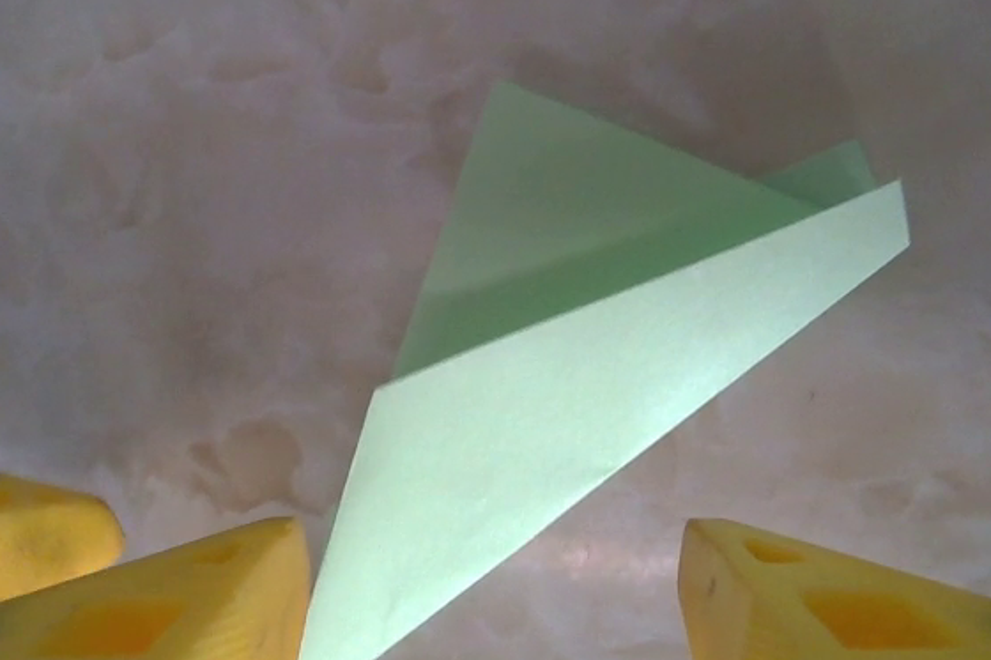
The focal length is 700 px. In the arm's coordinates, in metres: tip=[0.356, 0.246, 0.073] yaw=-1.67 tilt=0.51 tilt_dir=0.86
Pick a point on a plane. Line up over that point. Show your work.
Plane: at (561, 390)
Where the gripper would land: (599, 426)
Gap right in the picture ~ -0.007 m
Gap up in the picture ~ 0.008 m
Picture right, in the arm's axes = (cos(yaw), sin(yaw)) = (cos(-1.67), sin(-1.67)) = (-0.099, -0.995)
Picture up, in the arm's axes = (-sin(yaw), cos(yaw)) = (0.995, -0.099)
Move = gap right * picture right + gap up * picture up = -0.007 * (-0.099, -0.995) + 0.008 * (0.995, -0.099) = (0.009, 0.006) m
Goal = tip + move = (0.356, 0.246) + (0.009, 0.006) = (0.365, 0.252) m
Distance to move = sqrt(0.009**2 + 0.006**2) = 0.011 m
Lined up already (within 0.02 m)? 0.011 < 0.02, so yes
